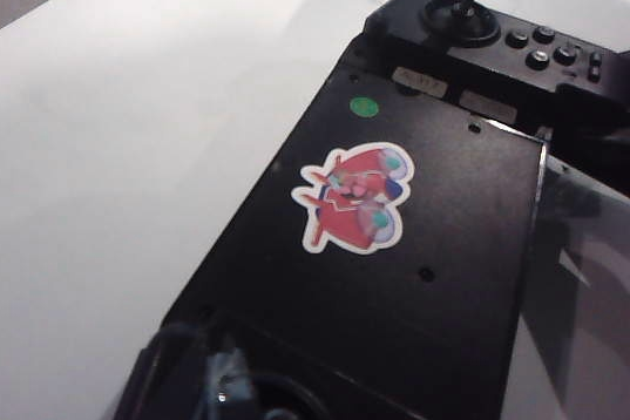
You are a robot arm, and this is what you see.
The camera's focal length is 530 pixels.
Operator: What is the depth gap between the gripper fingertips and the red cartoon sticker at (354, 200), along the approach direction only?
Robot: 69 millimetres
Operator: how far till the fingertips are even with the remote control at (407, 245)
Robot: 56 millimetres
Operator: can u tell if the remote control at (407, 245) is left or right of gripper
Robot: right
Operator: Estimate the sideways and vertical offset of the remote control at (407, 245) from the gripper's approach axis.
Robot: right: 50 millimetres; down: 21 millimetres
